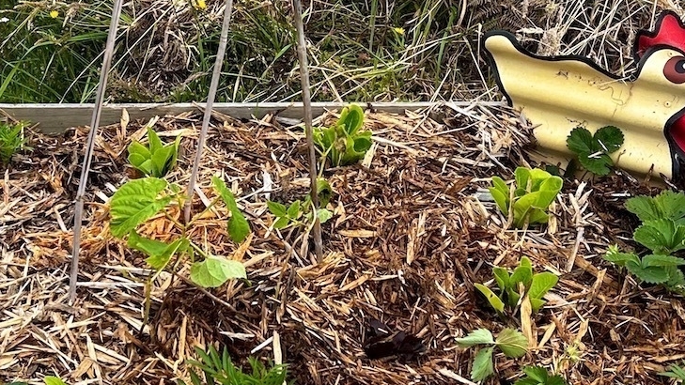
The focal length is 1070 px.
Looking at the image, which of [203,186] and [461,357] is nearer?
[461,357]

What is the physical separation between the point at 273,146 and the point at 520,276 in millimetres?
753

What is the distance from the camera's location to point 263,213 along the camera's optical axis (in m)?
2.25

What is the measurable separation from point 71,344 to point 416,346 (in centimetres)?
62

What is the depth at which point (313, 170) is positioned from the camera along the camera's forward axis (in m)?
2.10

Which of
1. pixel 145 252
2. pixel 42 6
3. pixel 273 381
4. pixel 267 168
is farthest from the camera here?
pixel 42 6

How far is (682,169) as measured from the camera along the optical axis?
8.05 ft

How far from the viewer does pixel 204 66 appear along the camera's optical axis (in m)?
3.18

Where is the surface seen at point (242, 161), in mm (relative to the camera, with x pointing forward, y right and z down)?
(2459, -231, -74)

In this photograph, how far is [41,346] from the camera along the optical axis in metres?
1.92

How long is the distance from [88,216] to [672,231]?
120cm

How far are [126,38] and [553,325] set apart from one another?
1.76m

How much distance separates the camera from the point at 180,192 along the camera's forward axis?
2128mm

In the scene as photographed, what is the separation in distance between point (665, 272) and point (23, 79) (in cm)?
208

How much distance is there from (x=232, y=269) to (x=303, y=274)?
262mm

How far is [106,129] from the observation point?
256cm

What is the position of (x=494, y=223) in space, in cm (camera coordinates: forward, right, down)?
(233, 33, 6)

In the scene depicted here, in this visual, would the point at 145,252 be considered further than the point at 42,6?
No

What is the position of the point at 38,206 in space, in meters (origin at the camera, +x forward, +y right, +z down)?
(2.29, -0.66, 0.03)

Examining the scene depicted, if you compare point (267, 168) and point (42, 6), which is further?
point (42, 6)

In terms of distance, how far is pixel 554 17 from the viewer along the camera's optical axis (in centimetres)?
329

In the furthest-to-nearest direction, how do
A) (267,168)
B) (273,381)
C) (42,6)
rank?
1. (42,6)
2. (267,168)
3. (273,381)

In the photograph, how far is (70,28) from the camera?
3.21m
